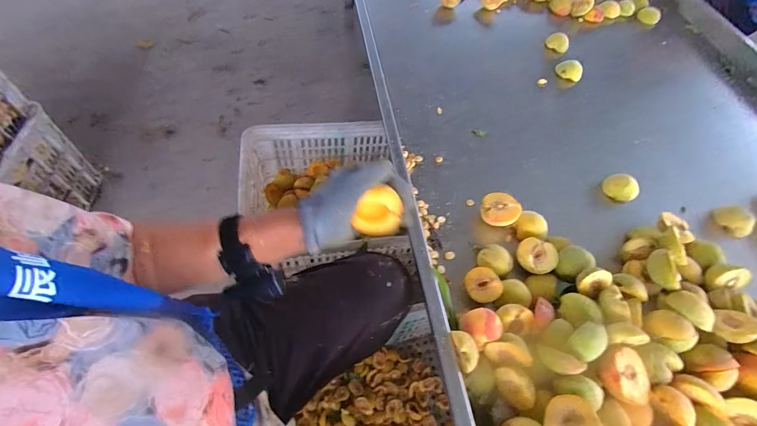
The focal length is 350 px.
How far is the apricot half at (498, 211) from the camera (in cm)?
62.4
